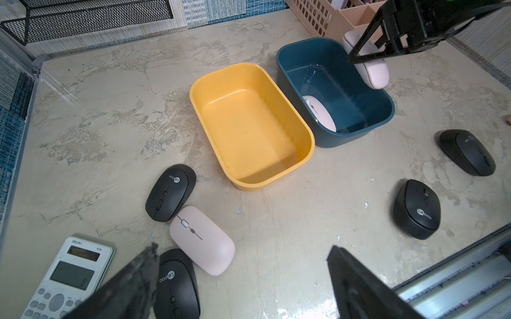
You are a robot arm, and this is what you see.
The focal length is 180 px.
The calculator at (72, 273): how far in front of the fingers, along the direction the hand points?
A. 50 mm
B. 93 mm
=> B.
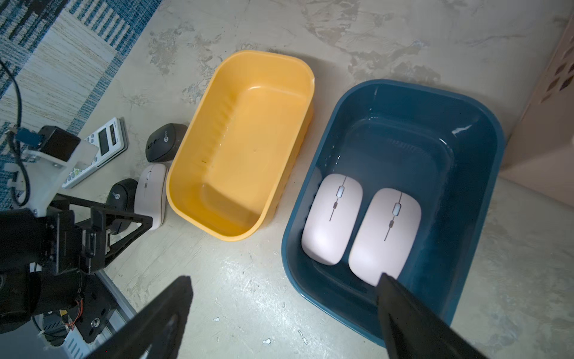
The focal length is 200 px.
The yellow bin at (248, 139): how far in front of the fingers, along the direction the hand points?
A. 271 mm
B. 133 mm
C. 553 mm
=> A.
